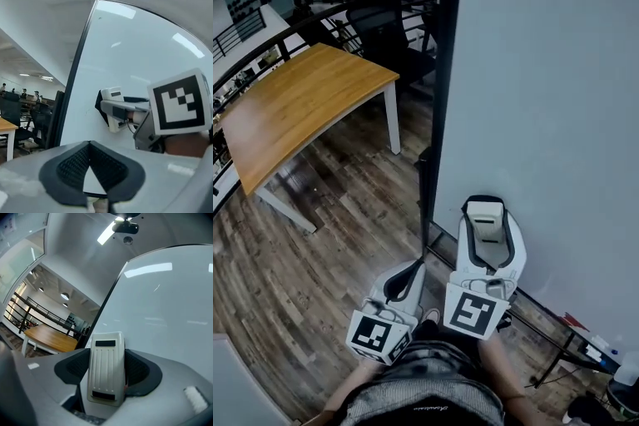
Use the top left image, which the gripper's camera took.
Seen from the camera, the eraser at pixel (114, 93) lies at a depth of 21.8 centimeters.
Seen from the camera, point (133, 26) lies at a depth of 33.8 centimeters.
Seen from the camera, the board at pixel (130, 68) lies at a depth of 31.5 centimeters.
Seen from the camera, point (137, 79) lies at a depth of 32.0 centimeters.
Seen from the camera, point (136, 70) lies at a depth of 32.1 centimeters.
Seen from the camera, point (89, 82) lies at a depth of 26.7 centimeters.
